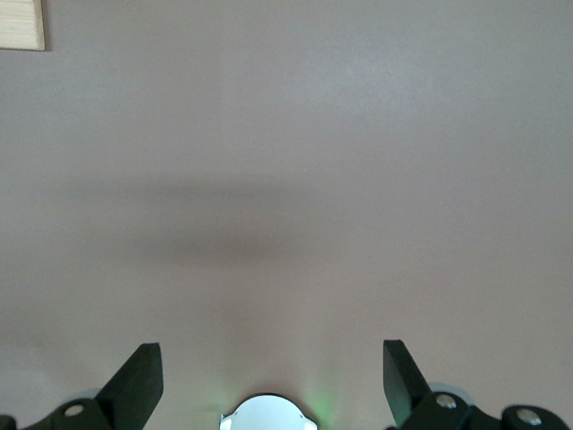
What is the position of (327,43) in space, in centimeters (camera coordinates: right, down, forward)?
(6.3, -26.3, 57.0)

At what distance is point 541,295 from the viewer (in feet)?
2.130

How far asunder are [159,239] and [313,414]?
448 mm

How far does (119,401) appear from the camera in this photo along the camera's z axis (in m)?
0.117

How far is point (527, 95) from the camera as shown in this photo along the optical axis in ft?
1.874

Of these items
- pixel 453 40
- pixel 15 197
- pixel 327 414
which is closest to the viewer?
pixel 453 40

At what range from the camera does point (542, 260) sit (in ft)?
2.080

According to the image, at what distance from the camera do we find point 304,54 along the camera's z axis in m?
0.576

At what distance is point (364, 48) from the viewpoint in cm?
56.8

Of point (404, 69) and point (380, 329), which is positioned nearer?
point (404, 69)

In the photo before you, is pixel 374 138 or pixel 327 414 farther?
pixel 327 414

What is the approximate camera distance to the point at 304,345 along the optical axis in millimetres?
697

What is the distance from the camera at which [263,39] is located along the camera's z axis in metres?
0.574

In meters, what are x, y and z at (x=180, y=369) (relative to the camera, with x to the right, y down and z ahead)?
(-0.202, 0.294, 0.724)

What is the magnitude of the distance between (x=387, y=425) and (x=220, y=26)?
778 millimetres

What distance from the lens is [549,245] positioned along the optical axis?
2.058 ft

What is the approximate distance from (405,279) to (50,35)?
27.61 inches

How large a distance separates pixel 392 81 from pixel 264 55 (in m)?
0.203

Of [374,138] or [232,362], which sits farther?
[232,362]

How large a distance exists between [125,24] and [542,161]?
27.44 inches

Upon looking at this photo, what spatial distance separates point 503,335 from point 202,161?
61.7 centimetres

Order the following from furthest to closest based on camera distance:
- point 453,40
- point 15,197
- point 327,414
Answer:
point 327,414 → point 15,197 → point 453,40

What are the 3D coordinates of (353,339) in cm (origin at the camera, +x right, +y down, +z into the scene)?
(12.3, 22.8, 68.9)
